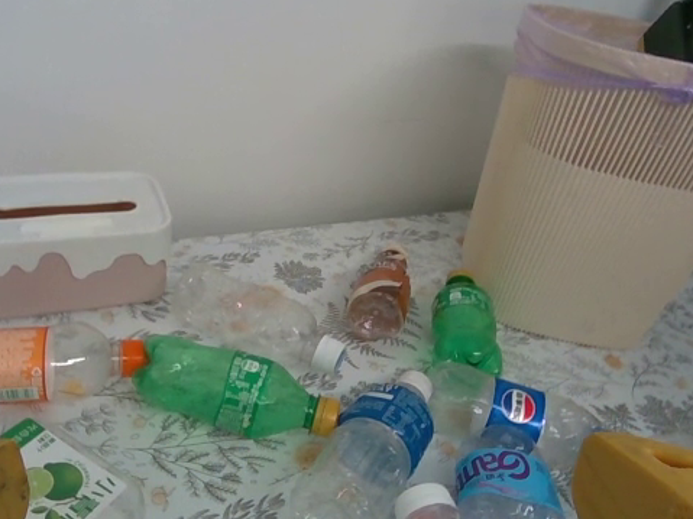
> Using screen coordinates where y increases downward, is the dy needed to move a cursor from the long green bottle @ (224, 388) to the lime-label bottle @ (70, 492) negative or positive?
Positive
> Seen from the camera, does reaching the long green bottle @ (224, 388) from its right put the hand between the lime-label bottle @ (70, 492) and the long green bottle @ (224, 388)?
No
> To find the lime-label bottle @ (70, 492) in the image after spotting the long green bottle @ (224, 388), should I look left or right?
Left
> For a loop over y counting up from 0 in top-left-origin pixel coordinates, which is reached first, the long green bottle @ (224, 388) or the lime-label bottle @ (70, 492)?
The long green bottle
